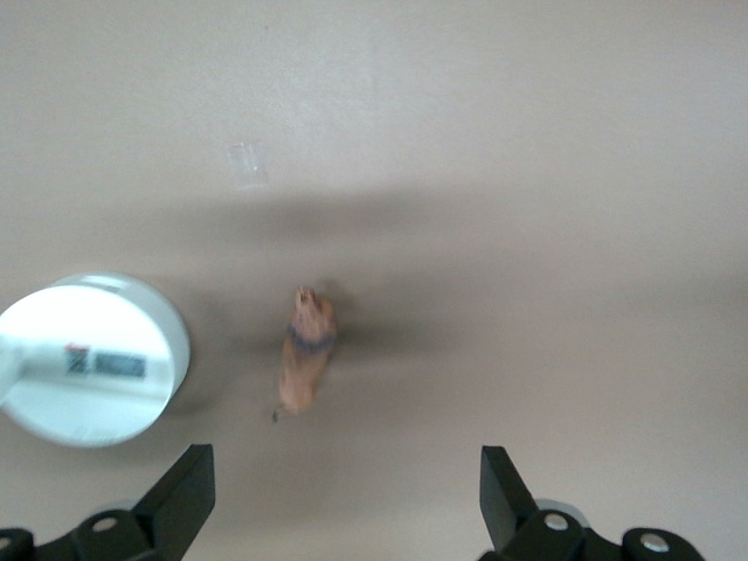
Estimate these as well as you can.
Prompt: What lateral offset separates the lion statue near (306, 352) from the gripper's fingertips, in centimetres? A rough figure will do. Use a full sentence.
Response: The TCP must translate sideways to align with the lion statue near (306, 352), by 3 cm to the left.

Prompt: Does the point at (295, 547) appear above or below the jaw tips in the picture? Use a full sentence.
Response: The point at (295, 547) appears below the jaw tips in the picture.

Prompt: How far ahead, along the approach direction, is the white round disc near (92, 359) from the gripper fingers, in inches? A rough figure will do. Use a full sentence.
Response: Depth-wise, along the approach, the white round disc near (92, 359) lies in front of the fingers by 6 in.

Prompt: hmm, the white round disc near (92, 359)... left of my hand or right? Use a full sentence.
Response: In this image, the white round disc near (92, 359) sits on the gripper's left.

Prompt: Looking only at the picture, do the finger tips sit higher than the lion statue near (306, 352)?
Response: No.

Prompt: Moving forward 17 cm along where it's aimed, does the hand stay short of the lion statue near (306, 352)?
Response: no

